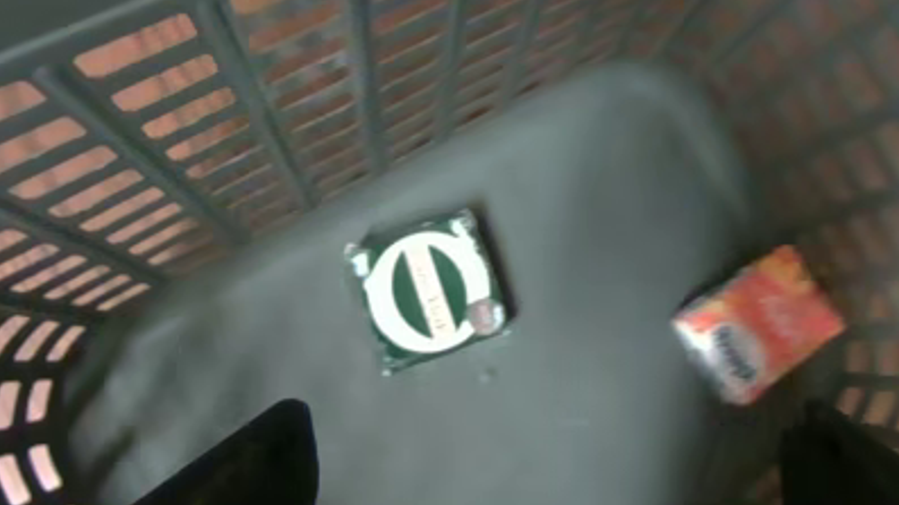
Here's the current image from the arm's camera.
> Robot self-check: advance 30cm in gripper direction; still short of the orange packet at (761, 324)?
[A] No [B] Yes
A
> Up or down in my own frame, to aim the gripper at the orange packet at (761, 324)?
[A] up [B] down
B
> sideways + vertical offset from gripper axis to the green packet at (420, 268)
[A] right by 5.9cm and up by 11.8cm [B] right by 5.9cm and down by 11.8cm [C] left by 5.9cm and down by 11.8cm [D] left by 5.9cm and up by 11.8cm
C
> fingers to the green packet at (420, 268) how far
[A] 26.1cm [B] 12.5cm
A
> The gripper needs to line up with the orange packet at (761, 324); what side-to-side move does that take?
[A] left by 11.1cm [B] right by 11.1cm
B
